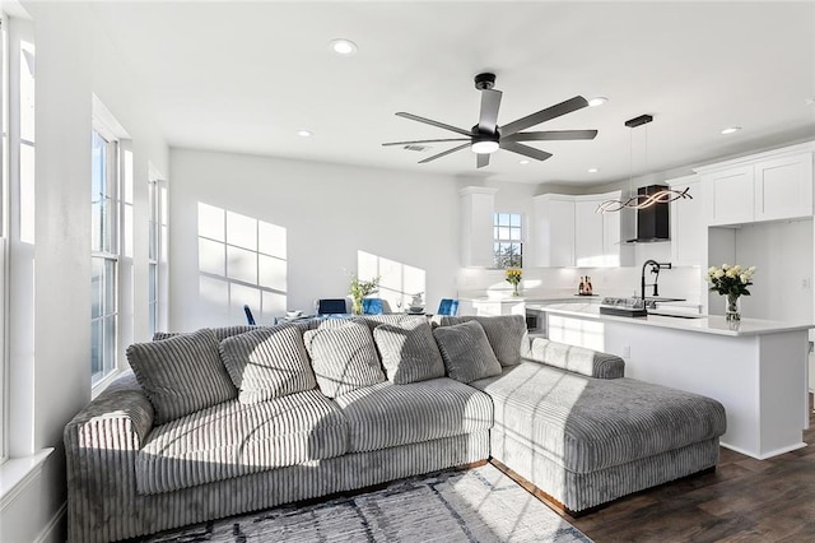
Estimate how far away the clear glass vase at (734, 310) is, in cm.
341.0
